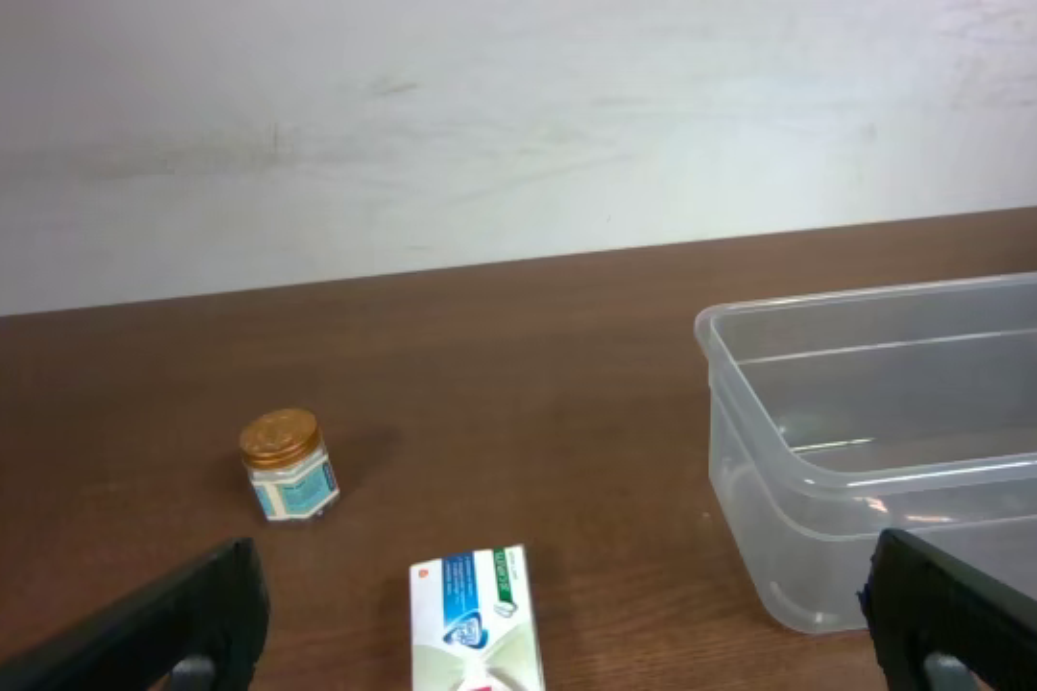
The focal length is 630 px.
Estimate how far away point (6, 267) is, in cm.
56.7
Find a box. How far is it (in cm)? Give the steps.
Location: (475, 622)
Edge pixels: (411, 622), (532, 617)
Size in the image = √((532 − 411)² + (622 − 617)²) = 121 px
Actual size ≈ 4.9 cm
Distance from the camera = focal length × actual size ÷ size in the image = 630 × 4.9 ÷ 121 = 25.5 cm
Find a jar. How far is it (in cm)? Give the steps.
Location: (287, 459)
Edge pixels: (272, 414), (303, 518)
Size in the image = √((303 − 272)² + (518 − 414)²) = 109 px
Actual size ≈ 5.9 cm
Distance from the camera = focal length × actual size ÷ size in the image = 630 × 5.9 ÷ 109 = 34.1 cm
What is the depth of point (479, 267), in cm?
62.1
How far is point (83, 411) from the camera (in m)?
0.440
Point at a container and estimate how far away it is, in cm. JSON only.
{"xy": [926, 405], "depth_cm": 34.2}
